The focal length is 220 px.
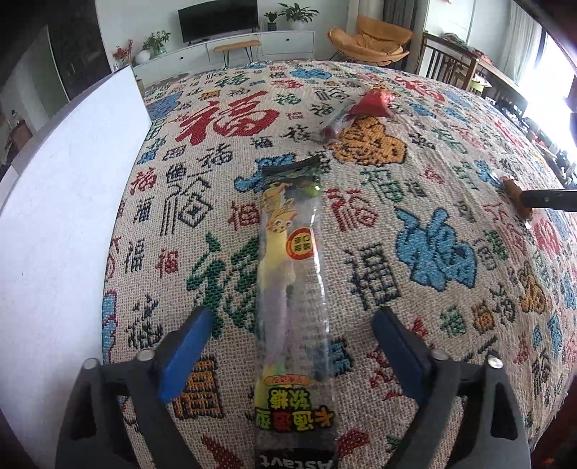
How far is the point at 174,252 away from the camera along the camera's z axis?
0.131 meters

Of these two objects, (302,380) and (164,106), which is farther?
(164,106)

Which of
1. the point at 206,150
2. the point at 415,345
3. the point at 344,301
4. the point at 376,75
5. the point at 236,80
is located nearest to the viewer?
the point at 415,345

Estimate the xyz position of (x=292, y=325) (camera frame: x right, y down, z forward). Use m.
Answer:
(0.000, 0.037, 0.102)

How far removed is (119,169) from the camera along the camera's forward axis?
151 millimetres

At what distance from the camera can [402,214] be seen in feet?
0.481

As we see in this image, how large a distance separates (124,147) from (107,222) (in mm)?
86

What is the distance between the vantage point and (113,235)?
0.138m

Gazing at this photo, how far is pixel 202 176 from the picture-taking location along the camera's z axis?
0.165m

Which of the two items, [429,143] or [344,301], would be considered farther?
[429,143]

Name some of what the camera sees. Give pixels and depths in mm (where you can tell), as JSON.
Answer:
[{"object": "white box wall", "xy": [54, 224]}, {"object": "red packet", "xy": [375, 102], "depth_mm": 180}, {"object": "patterned tablecloth", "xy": [426, 252], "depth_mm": 131}]

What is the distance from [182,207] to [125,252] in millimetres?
56

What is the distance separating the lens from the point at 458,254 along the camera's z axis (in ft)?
0.427

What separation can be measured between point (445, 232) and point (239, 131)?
0.682ft

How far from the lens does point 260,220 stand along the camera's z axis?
0.455ft

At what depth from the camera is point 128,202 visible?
0.154m

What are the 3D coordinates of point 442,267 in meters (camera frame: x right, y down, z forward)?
(0.102, 0.013, 0.126)

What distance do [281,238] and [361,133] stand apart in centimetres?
15.4
